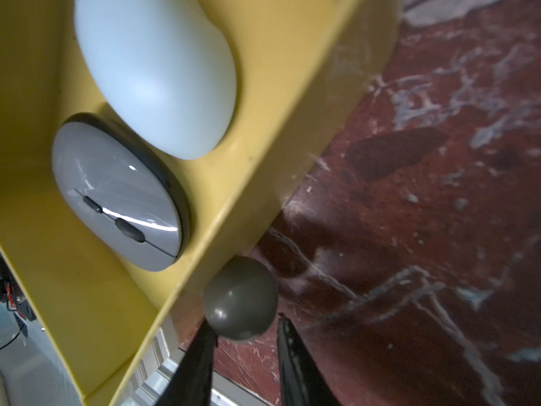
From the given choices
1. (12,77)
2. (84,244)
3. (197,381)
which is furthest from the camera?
(84,244)

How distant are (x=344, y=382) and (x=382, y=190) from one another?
0.083 m

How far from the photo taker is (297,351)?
0.248ft

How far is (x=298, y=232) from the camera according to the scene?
0.346 feet

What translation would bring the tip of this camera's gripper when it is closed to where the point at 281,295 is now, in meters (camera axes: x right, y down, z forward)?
(0.015, -0.007, 0.020)

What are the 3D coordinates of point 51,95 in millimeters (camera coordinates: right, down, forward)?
(-140, -64, 129)

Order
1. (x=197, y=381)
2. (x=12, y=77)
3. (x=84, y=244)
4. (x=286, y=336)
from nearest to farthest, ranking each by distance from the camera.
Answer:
1. (x=197, y=381)
2. (x=286, y=336)
3. (x=12, y=77)
4. (x=84, y=244)

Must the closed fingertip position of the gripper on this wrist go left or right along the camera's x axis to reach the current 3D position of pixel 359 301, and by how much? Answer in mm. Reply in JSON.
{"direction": "right", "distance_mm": 47}

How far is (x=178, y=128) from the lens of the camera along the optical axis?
84 millimetres

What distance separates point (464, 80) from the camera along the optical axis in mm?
75

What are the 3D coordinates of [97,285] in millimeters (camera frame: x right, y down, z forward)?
(-116, 51, 140)

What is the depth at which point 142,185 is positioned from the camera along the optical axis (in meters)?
0.105

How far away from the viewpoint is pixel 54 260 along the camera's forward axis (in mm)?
133

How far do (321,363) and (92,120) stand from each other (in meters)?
0.159

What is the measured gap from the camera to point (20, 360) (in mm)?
375

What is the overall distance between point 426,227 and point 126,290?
0.575 feet

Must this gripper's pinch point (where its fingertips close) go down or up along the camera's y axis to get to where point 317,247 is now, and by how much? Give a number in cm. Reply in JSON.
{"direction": "up", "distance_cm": 3.1}

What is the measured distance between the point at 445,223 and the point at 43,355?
49.5cm

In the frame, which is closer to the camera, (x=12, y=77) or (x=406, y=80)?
(x=406, y=80)

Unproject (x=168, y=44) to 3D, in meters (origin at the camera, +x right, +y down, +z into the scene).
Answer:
(-0.033, -0.048, 0.070)

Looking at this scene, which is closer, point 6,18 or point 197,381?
point 197,381

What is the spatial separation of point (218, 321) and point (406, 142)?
8.7 cm

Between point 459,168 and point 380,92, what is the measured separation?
34mm

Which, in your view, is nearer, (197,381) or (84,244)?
(197,381)

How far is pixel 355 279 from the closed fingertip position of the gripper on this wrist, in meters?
0.049

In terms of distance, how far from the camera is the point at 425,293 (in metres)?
0.089

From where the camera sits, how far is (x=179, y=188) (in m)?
0.115
